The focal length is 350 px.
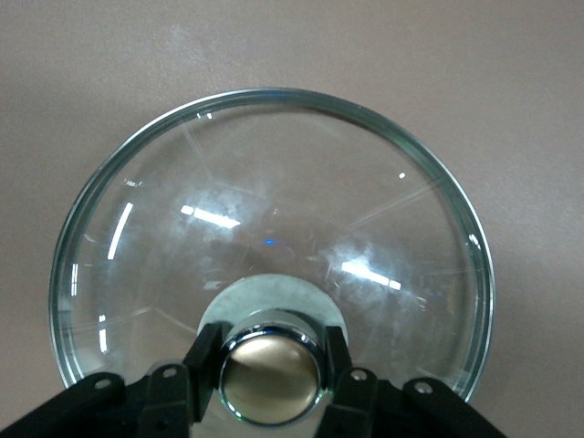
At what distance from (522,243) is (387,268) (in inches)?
3.18

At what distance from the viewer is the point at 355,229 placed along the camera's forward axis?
0.19m

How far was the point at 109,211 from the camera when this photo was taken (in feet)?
0.61

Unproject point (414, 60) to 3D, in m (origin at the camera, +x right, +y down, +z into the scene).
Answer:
(0.063, -0.086, 0.185)

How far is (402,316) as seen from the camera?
193 mm

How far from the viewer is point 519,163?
19.2 cm

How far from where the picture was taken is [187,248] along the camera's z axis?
191 millimetres

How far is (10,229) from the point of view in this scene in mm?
207

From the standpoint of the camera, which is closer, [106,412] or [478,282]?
[106,412]

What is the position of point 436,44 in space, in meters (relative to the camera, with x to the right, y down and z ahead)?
(0.074, -0.094, 0.184)

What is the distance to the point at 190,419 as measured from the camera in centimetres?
9.1

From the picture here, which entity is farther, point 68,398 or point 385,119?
point 385,119

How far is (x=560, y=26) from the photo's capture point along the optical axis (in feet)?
0.59

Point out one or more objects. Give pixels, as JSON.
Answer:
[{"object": "lid glass", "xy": [274, 210]}]

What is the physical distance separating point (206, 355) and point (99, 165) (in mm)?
113

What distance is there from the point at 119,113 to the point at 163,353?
5.42 inches

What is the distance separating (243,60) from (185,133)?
0.165 ft
